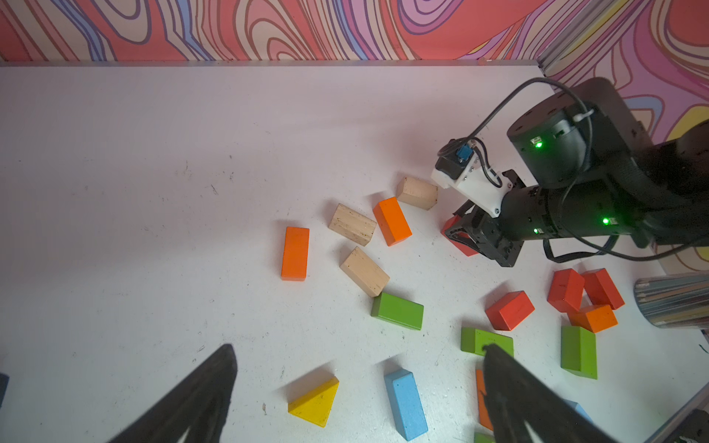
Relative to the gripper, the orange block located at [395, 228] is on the right.
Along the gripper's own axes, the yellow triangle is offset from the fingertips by 4.7 cm left, 19.5 cm down and 8.6 cm forward.
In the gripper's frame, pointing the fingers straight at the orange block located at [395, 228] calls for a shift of 5.7 cm right and 8.6 cm down.
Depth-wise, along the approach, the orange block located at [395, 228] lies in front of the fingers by 24.9 cm.
